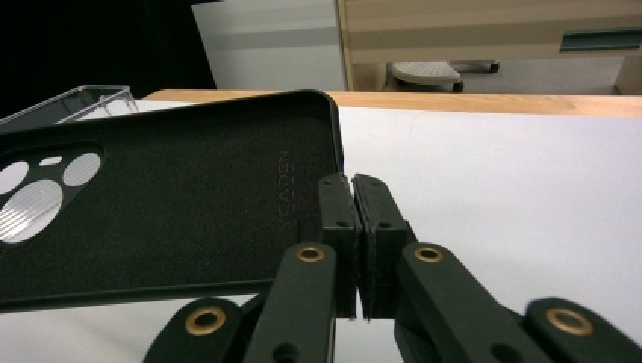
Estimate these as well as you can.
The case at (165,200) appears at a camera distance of 10.5 centimeters.
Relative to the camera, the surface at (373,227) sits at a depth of 7.5 centimeters.
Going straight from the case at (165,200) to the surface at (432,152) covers 25.5 centimeters.
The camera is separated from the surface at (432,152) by 30.6 centimeters.
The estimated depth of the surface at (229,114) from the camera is 12.2 centimeters.
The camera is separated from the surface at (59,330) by 21.5 centimeters.
